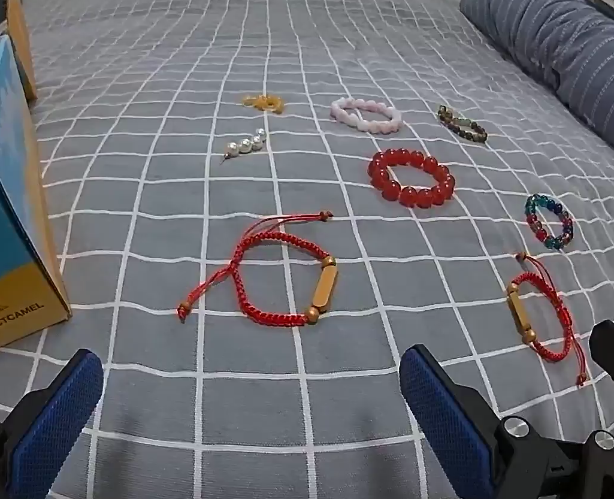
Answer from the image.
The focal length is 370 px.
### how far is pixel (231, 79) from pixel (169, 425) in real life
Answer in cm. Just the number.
40.4

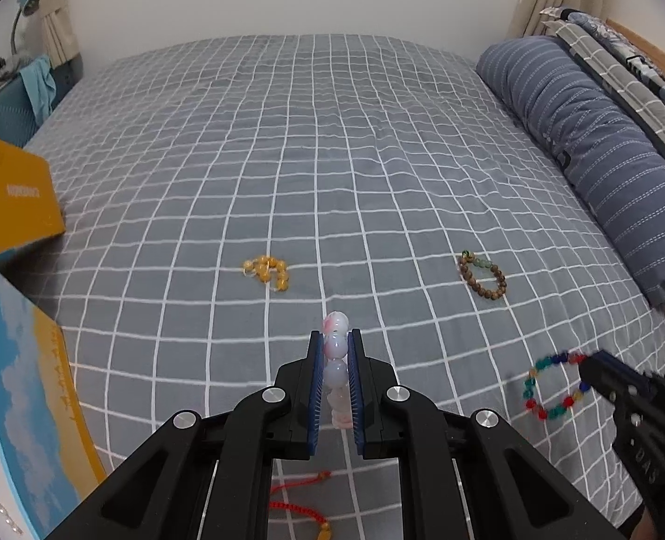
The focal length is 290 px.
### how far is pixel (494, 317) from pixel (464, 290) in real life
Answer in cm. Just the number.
4.4

